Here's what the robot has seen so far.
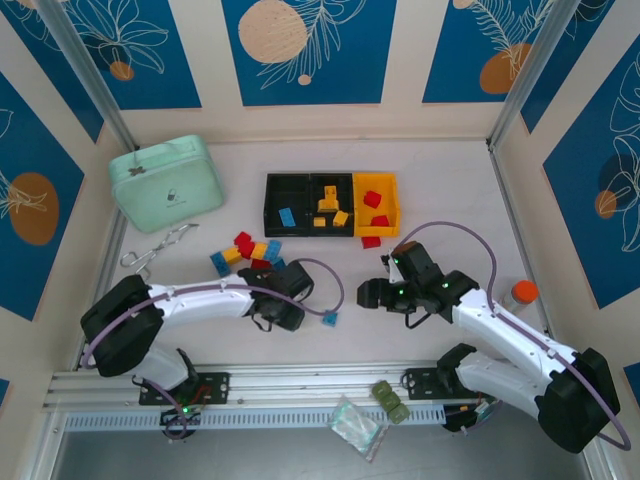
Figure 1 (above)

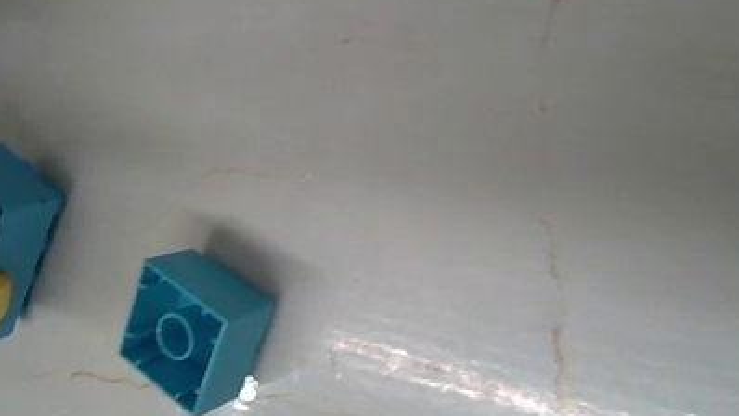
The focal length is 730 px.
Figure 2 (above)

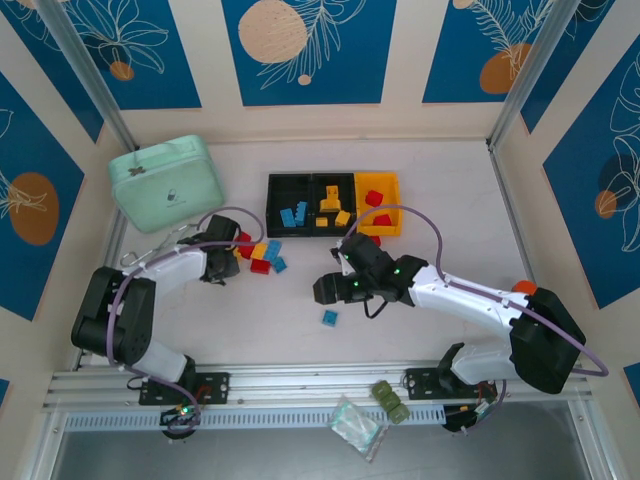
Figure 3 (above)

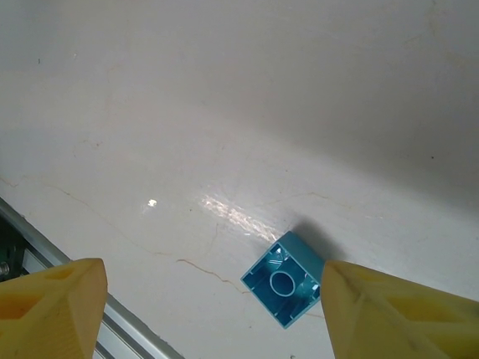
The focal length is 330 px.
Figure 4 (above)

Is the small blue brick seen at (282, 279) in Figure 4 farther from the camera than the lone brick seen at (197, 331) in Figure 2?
No.
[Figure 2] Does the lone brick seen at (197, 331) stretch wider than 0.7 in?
Yes.
